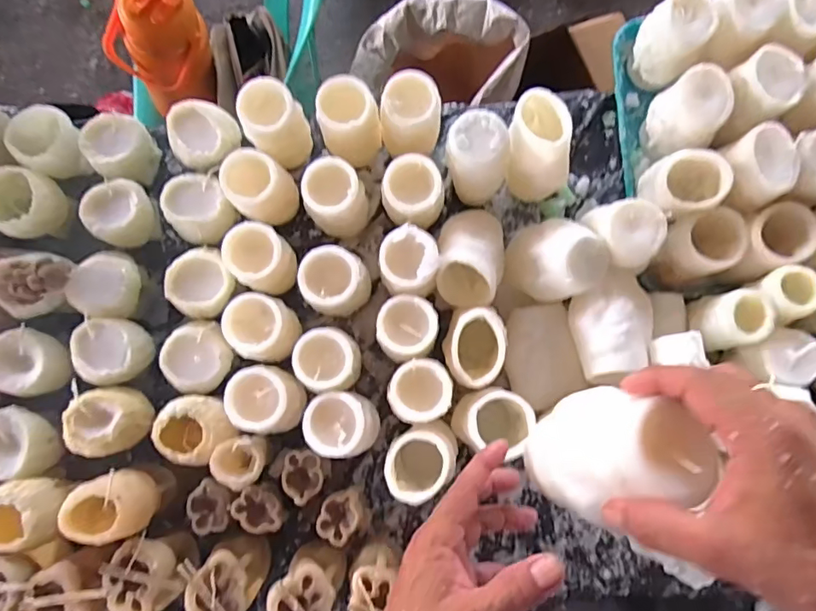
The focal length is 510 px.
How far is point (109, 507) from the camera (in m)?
0.48
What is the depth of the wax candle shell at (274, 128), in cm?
57.0
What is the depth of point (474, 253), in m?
0.54
